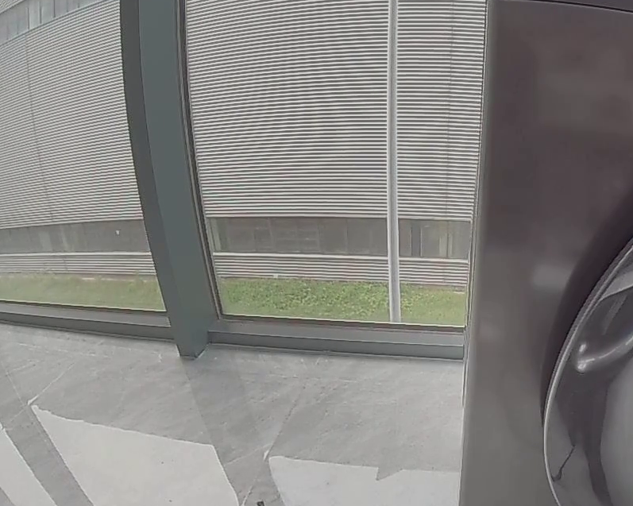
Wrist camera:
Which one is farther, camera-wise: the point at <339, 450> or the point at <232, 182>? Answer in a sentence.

I think the point at <232, 182>.

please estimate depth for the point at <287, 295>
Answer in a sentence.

It's roughly 124.3 centimeters from the lens.

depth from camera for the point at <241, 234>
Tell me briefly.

122.1 centimeters or so.

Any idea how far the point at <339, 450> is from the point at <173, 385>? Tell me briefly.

Looks like 53.7 centimeters.

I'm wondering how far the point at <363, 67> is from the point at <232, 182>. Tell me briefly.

Estimated: 46.4 centimeters.

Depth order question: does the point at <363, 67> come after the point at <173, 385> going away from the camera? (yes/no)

No.

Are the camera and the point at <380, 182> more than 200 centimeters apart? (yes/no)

No.

